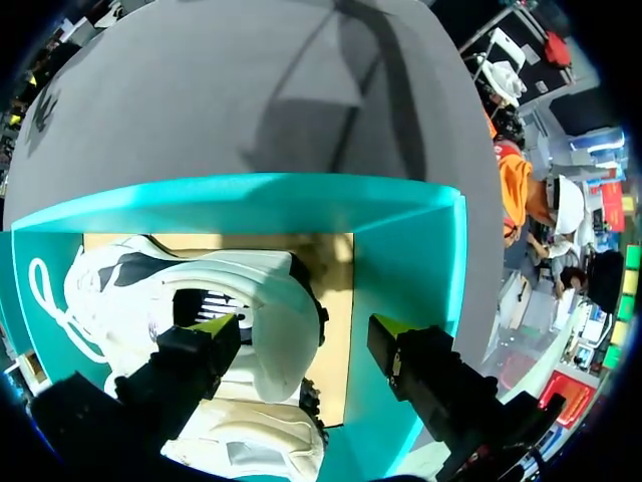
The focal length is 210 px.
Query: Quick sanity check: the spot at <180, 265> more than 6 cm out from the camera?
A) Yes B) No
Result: A)
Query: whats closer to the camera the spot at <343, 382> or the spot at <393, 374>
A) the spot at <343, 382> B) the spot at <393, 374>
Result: B)
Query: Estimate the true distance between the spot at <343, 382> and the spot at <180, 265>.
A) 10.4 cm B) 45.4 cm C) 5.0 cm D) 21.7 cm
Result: D)
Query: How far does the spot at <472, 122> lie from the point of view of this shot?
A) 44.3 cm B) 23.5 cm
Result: B)
